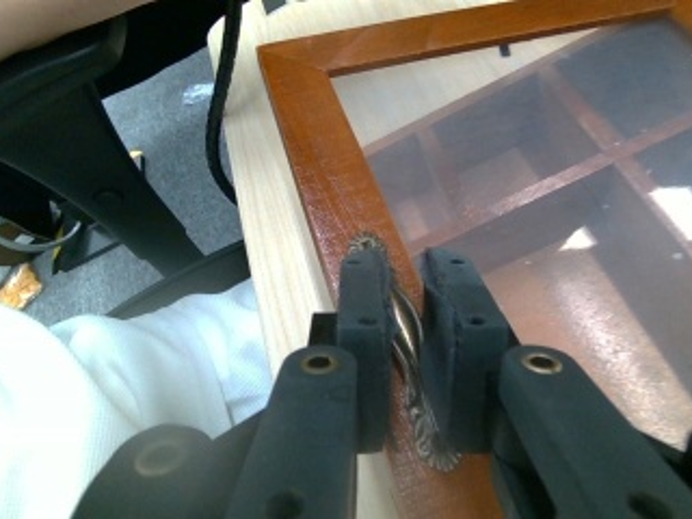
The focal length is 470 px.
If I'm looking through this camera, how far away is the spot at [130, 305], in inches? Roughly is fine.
22 inches, roughly.
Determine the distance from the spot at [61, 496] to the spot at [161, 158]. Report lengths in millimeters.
It's about 1534 millimeters.
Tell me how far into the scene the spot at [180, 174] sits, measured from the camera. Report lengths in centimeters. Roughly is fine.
I'd say 158 centimeters.
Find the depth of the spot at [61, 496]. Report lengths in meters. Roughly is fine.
The spot at [61, 496] sits about 0.27 meters away.
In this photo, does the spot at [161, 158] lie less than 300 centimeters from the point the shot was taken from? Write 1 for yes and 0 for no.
1
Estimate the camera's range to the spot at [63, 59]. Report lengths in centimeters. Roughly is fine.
Around 32 centimeters.
